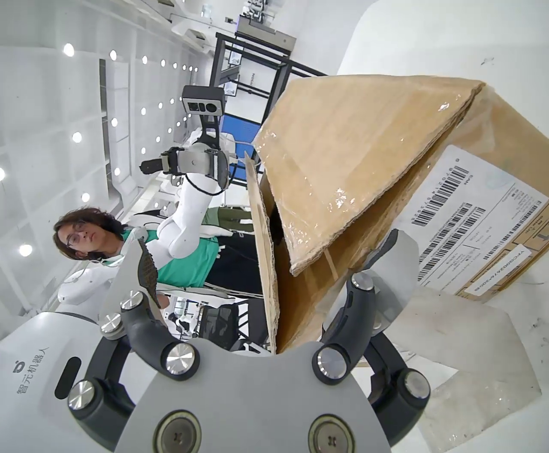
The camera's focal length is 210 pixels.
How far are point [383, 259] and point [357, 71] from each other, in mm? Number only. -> 494
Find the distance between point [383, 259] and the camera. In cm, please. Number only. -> 8
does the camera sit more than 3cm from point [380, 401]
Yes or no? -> yes
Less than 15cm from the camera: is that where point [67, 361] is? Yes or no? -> no
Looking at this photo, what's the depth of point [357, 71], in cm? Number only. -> 42
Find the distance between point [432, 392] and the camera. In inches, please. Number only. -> 7
